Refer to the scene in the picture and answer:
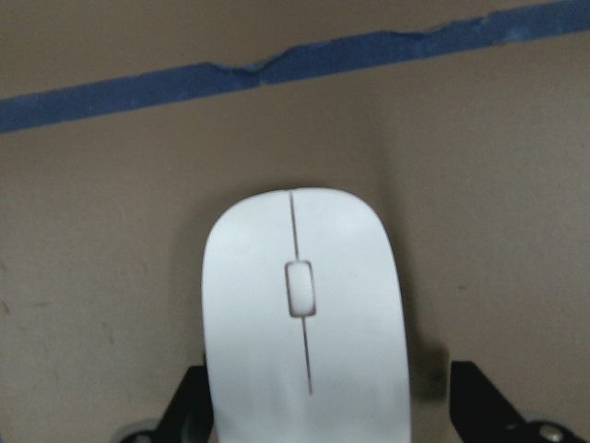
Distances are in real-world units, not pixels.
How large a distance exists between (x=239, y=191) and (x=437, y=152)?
6.5 cm

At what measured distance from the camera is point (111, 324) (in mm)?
145

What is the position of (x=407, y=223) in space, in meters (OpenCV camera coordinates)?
(0.036, 0.001, 0.141)

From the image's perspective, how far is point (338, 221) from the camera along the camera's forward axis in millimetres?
126

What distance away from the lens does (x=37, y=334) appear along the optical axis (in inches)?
5.71

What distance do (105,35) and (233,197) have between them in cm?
6.2

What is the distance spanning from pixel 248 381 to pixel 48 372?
0.246 ft

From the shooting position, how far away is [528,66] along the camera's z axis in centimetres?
13.4

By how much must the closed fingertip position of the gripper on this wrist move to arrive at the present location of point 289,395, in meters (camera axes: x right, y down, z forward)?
(-0.014, -0.007, -0.034)

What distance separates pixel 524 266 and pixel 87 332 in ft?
0.490

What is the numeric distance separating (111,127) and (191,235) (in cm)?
4.2

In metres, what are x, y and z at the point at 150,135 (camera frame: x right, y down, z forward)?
(-0.046, -0.027, 0.135)

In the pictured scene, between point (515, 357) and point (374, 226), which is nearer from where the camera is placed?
point (374, 226)

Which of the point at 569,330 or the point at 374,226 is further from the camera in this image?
the point at 569,330

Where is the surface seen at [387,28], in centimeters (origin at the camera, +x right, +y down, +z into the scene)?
(2.8, -5.9, 13.1)

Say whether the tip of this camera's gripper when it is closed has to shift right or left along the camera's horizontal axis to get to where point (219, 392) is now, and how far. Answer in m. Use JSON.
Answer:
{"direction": "left", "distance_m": 0.034}

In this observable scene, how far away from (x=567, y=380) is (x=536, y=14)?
12.4cm

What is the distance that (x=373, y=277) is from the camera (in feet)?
0.410

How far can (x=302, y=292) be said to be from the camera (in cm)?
12.4

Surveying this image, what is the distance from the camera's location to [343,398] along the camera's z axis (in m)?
0.125

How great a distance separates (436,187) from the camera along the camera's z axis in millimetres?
139

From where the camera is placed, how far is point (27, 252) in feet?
0.460

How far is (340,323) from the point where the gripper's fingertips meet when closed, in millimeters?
46
